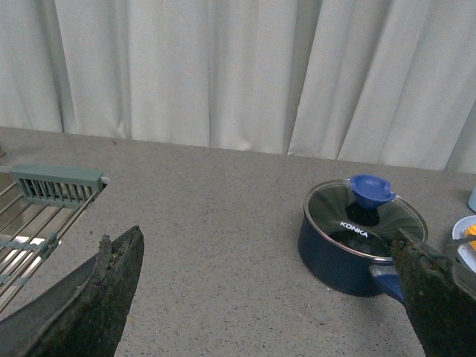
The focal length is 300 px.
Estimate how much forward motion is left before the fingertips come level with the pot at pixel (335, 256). Roughly 20.3cm ahead of the tips.
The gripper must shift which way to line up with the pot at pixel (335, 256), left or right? Right!
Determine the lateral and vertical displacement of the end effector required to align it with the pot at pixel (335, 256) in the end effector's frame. It's 11.5cm to the right and 20.4cm down in the gripper's frame.
